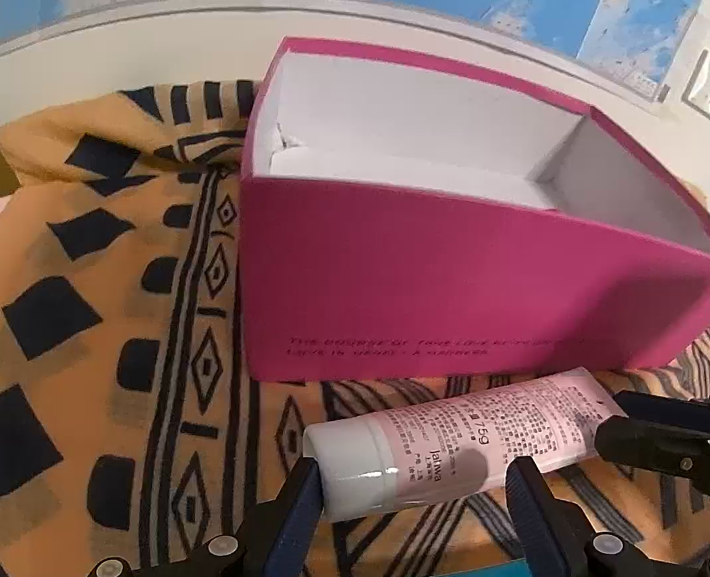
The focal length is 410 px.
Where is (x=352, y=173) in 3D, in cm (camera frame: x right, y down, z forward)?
(-0.4, -9.4, 32.7)

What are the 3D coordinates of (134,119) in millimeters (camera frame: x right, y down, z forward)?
(-195, -153, 300)

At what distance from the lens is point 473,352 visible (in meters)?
0.187

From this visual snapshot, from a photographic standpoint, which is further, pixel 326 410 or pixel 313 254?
pixel 326 410

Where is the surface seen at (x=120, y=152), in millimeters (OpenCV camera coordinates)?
(-215, -130, 316)

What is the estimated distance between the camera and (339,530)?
0.449ft

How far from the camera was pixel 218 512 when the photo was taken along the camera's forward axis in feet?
0.442

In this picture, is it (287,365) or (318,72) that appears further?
(318,72)

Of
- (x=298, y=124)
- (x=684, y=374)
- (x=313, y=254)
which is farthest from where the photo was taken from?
(x=298, y=124)

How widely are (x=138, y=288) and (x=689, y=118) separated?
62.3cm

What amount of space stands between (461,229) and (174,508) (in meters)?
0.148

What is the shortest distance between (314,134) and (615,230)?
0.267 metres

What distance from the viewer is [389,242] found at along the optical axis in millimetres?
133

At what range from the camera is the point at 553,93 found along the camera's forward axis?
0.316m

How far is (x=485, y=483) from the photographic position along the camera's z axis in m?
0.118

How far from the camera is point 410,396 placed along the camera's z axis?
18.7 cm

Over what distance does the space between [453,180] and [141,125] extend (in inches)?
10.99

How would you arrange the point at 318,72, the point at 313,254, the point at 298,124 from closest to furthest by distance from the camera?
1. the point at 313,254
2. the point at 318,72
3. the point at 298,124

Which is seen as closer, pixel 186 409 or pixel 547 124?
pixel 186 409

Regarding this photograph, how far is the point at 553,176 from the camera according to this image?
381 mm

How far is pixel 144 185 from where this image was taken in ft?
0.994

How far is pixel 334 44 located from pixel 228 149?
0.120 metres

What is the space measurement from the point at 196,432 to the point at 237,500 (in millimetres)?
36
